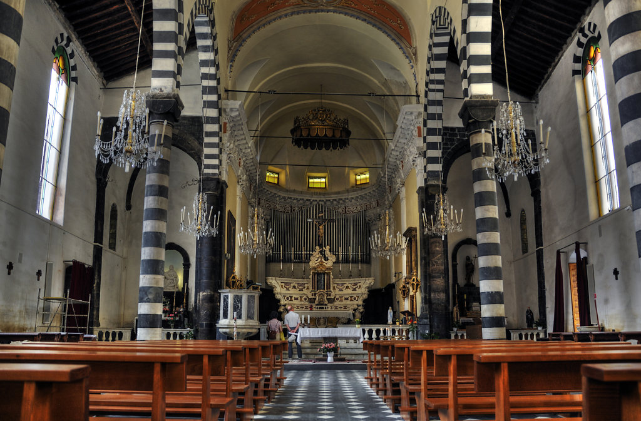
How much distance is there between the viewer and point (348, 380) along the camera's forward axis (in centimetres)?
1040

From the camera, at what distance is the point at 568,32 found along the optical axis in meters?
13.1

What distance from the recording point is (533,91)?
1571cm

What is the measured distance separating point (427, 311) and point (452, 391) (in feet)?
36.3

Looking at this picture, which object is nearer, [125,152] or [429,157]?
[125,152]

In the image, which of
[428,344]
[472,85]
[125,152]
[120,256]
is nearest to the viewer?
[428,344]

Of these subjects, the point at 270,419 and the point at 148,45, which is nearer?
the point at 270,419

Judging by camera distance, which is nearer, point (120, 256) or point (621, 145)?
point (621, 145)

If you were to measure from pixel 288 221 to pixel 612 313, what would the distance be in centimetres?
1608

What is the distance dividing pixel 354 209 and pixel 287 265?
402 centimetres

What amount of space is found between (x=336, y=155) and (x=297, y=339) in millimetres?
13827

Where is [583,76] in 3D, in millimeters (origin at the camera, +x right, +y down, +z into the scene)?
(6153, -3139, 13062)

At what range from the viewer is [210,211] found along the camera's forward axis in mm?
14242

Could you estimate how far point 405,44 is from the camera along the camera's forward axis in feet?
53.2

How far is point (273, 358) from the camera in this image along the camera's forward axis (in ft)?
27.5

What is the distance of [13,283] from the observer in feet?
35.6

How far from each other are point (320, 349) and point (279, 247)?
36.4ft

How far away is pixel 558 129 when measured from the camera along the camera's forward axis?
14.2 meters

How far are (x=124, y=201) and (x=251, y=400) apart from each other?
13.4m

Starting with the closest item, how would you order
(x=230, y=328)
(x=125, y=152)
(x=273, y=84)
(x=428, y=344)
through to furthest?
(x=428, y=344) → (x=125, y=152) → (x=230, y=328) → (x=273, y=84)

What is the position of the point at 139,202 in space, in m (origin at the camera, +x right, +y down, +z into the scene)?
(-5.96, -0.25, 18.34)

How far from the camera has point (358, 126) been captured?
83.1 ft

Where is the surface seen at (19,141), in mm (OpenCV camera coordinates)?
(-5973, -1380, 11070)
